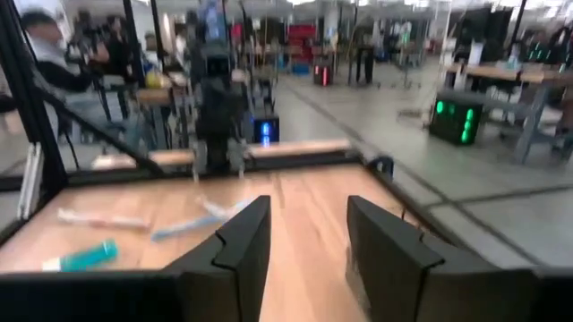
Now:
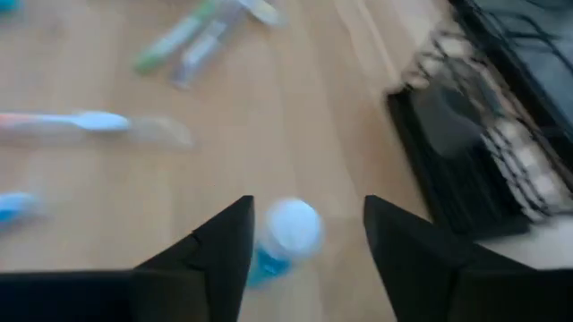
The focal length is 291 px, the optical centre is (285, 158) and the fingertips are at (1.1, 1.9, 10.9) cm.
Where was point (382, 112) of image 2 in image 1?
[346, 285]
